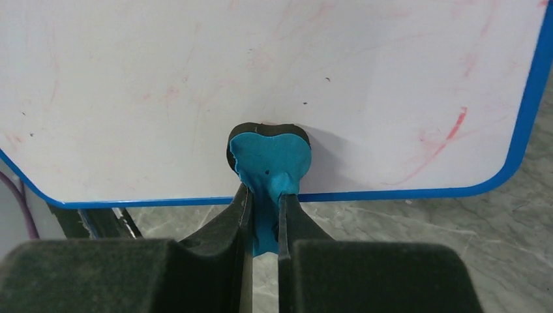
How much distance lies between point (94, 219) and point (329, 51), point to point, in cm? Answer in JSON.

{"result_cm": 41.5}

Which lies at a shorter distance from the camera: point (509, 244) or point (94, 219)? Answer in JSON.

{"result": "point (509, 244)"}

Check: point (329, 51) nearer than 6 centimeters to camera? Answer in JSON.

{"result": false}

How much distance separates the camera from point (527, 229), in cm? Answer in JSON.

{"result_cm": 18.3}

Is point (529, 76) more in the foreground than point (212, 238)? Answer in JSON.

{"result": false}

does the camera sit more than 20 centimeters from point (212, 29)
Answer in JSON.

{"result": false}

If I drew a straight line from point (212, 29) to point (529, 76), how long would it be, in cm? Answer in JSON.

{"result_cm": 13.9}

